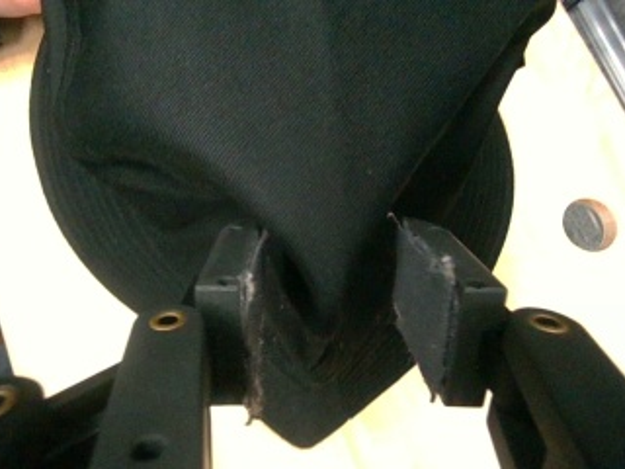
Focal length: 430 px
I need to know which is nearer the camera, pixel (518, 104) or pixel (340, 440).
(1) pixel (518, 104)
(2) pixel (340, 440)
2
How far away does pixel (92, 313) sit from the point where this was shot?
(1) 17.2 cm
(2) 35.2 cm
2
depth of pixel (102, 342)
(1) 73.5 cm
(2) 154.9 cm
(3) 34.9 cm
3
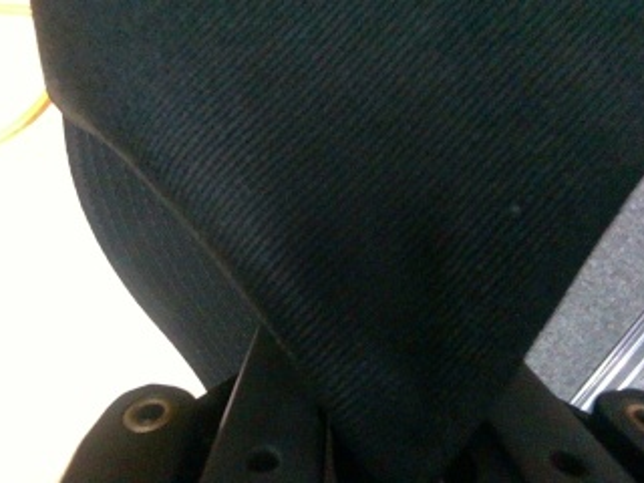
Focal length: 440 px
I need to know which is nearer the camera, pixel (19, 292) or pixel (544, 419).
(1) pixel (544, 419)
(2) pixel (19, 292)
1
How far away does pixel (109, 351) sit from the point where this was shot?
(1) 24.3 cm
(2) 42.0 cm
1
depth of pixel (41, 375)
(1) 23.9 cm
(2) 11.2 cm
1
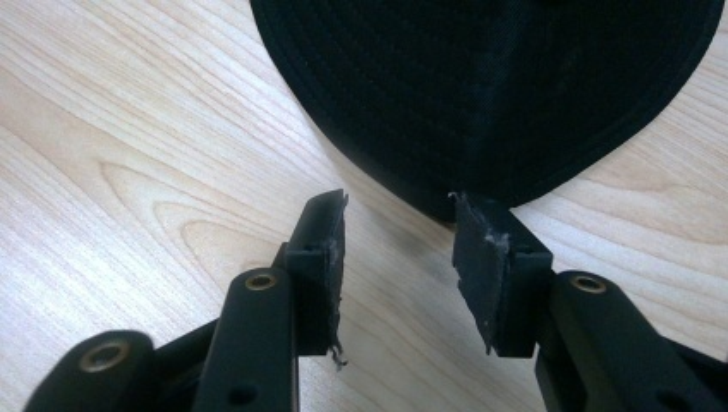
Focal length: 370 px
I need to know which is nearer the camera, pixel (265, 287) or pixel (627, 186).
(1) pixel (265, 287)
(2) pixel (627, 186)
1
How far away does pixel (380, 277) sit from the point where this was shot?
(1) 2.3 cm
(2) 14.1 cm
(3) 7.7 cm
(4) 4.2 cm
2
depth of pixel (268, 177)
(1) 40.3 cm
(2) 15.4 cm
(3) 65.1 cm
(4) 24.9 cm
2
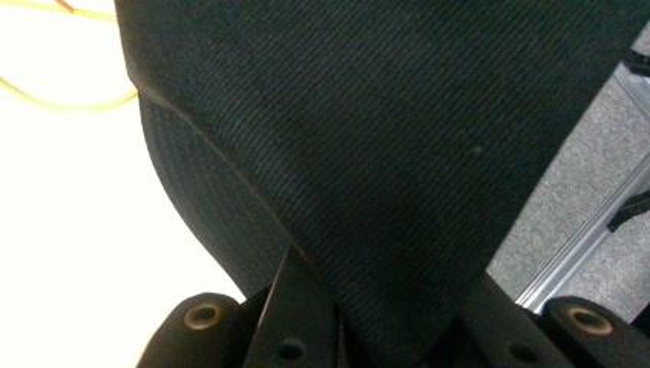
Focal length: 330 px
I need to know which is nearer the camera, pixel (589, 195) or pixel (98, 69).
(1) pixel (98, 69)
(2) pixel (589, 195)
1
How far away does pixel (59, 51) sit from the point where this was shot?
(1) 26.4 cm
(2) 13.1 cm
1
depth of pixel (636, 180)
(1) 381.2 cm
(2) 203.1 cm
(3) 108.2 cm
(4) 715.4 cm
3
